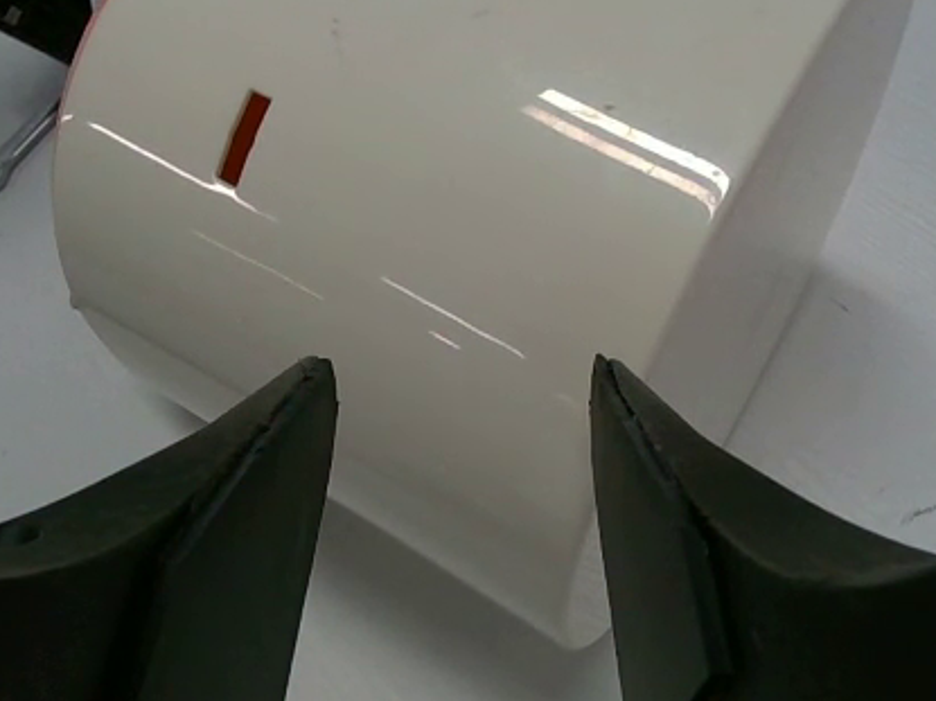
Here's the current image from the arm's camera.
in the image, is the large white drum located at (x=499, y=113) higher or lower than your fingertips higher
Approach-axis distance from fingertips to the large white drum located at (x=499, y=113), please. 6.5 centimeters
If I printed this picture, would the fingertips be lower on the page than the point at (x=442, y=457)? no
